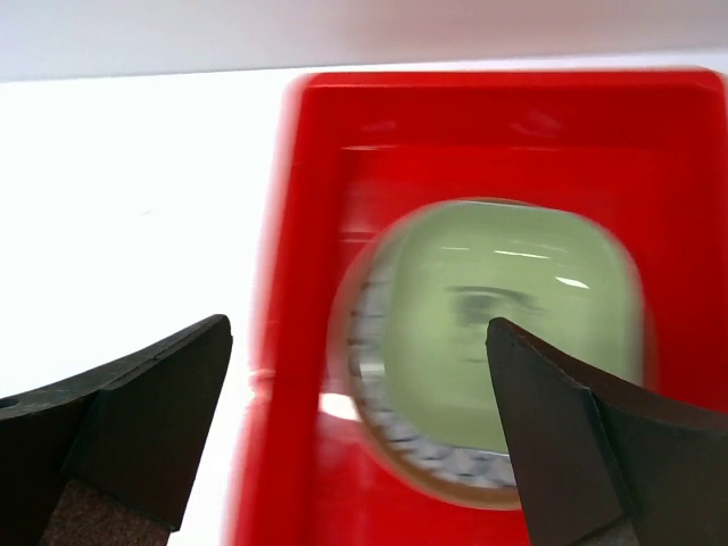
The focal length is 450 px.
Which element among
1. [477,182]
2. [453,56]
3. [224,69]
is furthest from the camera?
[224,69]

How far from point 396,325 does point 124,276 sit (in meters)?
0.256

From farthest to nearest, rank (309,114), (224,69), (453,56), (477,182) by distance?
(224,69) > (453,56) > (477,182) > (309,114)

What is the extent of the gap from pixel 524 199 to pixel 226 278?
0.253m

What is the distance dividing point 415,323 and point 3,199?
424 mm

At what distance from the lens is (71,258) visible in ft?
1.324

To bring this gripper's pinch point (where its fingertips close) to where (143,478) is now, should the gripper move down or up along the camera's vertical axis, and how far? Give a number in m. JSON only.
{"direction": "down", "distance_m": 0.026}

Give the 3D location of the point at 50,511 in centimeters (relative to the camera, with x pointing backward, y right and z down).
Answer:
(-6.9, -5.1, 3.8)

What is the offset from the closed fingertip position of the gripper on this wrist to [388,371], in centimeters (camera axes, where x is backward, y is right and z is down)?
(-14.0, 1.5, 4.7)

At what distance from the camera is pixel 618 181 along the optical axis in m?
0.347

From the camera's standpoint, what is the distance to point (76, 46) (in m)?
0.406

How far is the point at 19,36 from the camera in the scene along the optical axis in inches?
15.74

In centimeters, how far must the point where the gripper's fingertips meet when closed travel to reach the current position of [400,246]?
15.3

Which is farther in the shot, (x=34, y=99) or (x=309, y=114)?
(x=34, y=99)

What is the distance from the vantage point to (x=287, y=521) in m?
0.299

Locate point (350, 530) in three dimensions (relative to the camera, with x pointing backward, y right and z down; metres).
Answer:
(-0.311, -0.016, 0.183)

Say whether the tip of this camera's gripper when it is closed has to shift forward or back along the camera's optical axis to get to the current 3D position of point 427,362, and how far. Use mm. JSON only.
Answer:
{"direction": "forward", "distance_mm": 142}

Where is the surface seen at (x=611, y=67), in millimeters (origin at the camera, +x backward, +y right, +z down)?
(-376, 202, -172)

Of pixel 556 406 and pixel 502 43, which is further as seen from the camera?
pixel 502 43

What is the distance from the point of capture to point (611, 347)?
262 millimetres

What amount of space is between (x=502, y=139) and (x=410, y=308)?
0.163 metres

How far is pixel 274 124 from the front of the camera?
1.334 feet

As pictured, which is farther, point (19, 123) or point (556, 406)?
point (19, 123)

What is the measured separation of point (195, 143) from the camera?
41.4 centimetres

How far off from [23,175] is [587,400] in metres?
0.535

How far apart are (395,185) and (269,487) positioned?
24.1 centimetres

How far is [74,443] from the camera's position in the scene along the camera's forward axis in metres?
0.073
